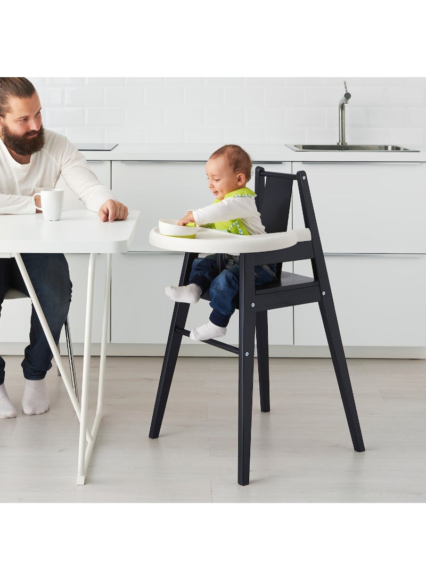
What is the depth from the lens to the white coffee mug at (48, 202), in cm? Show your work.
Edges: (48, 188), (48, 221)
Physical size across the line of sight ≈ 10.4 cm
Size in pixels = 221 − 188 = 33 px
Focal length ≈ 690 px
Distance = focal length × physical size ÷ size in pixels = 690 × 10.4 ÷ 33 = 217.5 cm
